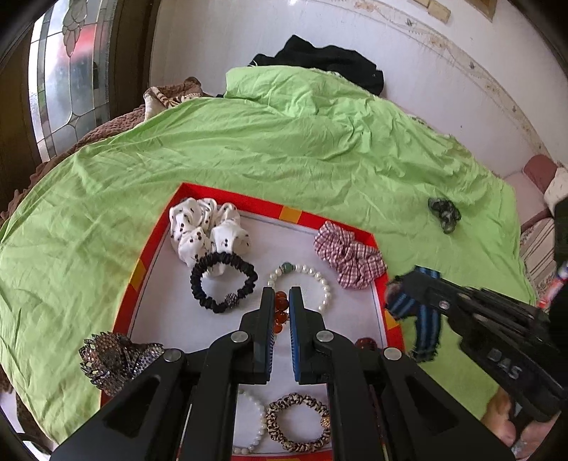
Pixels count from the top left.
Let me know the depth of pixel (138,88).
64.4 cm

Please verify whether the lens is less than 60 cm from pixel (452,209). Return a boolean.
True

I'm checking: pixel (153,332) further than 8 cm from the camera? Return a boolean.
True

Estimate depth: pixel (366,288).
25.3 cm

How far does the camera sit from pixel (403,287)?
13.9 cm

